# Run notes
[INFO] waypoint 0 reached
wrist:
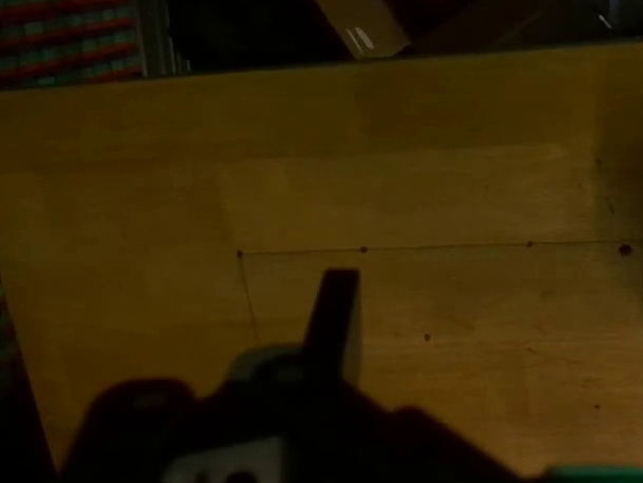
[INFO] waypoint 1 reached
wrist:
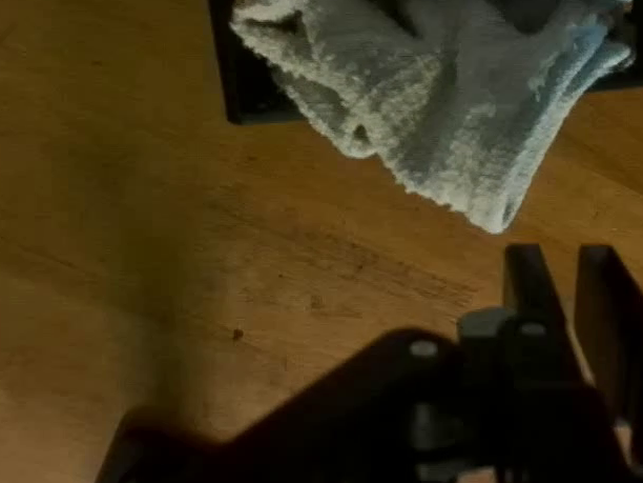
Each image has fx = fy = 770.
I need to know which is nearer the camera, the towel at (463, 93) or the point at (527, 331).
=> point at (527, 331)
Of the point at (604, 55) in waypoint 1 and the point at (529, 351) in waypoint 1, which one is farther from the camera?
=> point at (604, 55) in waypoint 1
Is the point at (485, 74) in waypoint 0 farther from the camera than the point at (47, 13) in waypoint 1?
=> Yes.
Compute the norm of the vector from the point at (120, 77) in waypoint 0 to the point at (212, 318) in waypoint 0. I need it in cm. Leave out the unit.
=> 85.6
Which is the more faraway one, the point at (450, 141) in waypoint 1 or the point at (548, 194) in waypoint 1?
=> point at (548, 194) in waypoint 1
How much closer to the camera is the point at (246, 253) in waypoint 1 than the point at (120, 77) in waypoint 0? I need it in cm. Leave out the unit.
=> 100.9
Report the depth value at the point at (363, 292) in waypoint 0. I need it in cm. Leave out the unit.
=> 61.8
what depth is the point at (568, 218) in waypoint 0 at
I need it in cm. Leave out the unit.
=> 54.7
